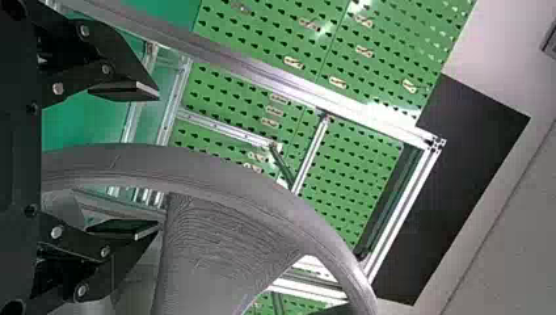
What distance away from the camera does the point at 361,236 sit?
1421 millimetres

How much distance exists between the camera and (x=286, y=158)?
1.193 metres

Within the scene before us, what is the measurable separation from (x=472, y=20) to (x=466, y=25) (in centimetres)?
3.9

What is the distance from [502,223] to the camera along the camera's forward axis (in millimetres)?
1625

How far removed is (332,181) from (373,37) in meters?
0.615

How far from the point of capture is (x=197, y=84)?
105.7cm

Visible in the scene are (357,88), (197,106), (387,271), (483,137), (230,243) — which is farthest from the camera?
(387,271)

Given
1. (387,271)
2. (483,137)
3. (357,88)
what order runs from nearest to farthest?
(357,88)
(483,137)
(387,271)

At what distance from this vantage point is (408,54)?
116.4 centimetres

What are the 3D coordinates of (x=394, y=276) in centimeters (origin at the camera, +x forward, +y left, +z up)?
(158.9, -66.0, -65.9)

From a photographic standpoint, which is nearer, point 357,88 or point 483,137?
point 357,88

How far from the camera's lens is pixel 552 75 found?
1441mm

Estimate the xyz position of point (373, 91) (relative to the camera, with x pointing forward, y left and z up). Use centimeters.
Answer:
(117.9, -40.0, 28.5)

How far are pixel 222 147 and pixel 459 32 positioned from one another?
3.608 ft

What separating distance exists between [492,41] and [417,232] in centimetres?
101.1

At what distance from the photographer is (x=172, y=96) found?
102.3 centimetres

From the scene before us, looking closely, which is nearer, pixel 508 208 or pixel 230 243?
pixel 230 243

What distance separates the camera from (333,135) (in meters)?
1.199

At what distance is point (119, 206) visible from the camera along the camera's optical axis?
1.127 feet

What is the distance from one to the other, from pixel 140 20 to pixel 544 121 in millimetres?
2001

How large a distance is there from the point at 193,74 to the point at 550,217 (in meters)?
1.885

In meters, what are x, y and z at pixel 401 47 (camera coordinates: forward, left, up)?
(1.151, -0.510, 0.457)

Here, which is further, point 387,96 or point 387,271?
point 387,271
